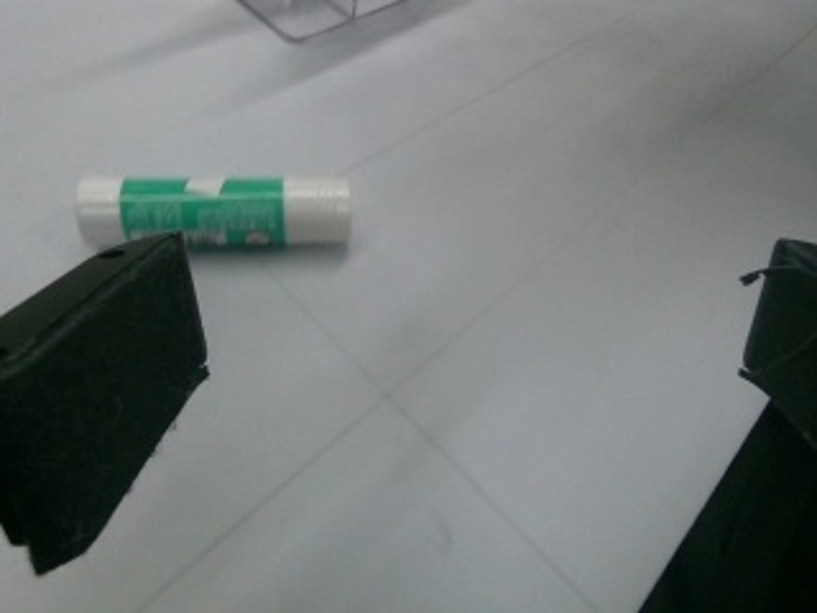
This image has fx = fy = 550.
Prompt: If I'm looking through this camera, how far away is the green glue stick?
Response: 7.9 inches.

Prompt: What's the green glue stick's width?
Response: 1.0 inches.

Prompt: how long is the green glue stick
Response: 3.7 inches.

